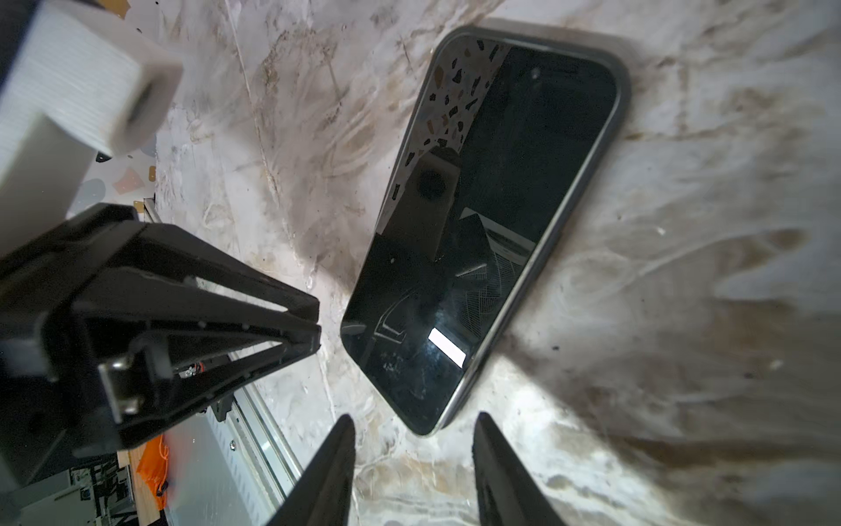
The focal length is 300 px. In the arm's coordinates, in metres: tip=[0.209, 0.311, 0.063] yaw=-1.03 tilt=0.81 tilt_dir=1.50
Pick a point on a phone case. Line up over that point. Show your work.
Phone case: at (622, 86)
Spot straight below the gripper: (467, 388)
Offset right in the picture ≈ 0.050 m
Offset up in the picture ≈ 0.098 m
Picture right, in the arm's axes = (cos(yaw), sin(yaw)) = (cos(-1.03), sin(-1.03)) = (0.515, -0.857)
Picture up, in the arm's axes = (-sin(yaw), cos(yaw)) = (0.857, 0.515)
Move = offset right × picture right + offset up × picture up = 0.050 × (0.515, -0.857) + 0.098 × (0.857, 0.515) = (0.110, 0.008) m
Goal = tip + move = (0.209, 0.311) + (0.110, 0.008) = (0.319, 0.319) m
Length of the move = √(0.110² + 0.008²) = 0.110 m
Already lined up (within 0.02 m)? 0.110 ≥ 0.02, so no
